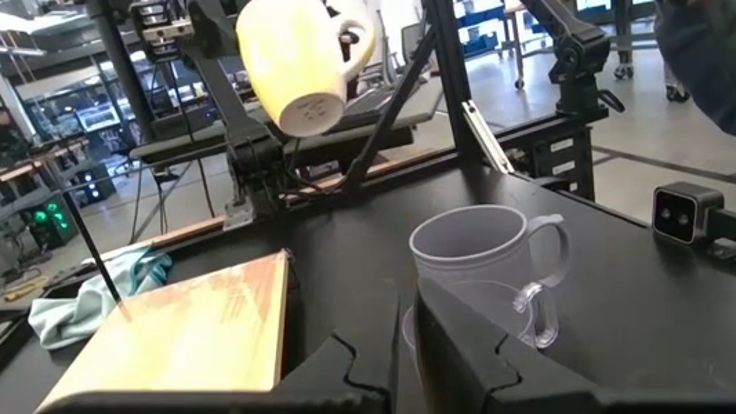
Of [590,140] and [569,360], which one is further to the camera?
[590,140]

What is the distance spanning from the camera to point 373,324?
7.8 cm

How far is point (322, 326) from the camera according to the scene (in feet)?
1.390

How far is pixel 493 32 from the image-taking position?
4307 mm

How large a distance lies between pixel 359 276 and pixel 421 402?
206mm

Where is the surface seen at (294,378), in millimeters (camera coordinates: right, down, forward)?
(-10, 24, 60)

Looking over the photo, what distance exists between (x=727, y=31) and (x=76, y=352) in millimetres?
784

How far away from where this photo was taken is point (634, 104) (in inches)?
145.15

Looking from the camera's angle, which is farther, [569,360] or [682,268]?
[682,268]

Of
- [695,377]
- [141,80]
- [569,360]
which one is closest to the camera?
[695,377]

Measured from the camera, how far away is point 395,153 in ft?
3.328

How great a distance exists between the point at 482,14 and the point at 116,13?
3.760 m

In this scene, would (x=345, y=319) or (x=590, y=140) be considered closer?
(x=345, y=319)

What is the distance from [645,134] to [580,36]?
2670 millimetres

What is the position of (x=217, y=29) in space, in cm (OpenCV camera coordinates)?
(-13.8, -16.3, 41.4)

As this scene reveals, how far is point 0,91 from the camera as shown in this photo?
427.9 centimetres

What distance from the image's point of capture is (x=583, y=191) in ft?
2.816

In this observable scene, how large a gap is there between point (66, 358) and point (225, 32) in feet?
1.325

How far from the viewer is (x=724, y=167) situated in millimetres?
2253

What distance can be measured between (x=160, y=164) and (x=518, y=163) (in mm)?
885

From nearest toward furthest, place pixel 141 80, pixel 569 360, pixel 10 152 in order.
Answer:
pixel 569 360, pixel 141 80, pixel 10 152

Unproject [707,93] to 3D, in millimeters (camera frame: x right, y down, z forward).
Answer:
(372, -125, 493)

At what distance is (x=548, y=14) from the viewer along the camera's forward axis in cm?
78.3
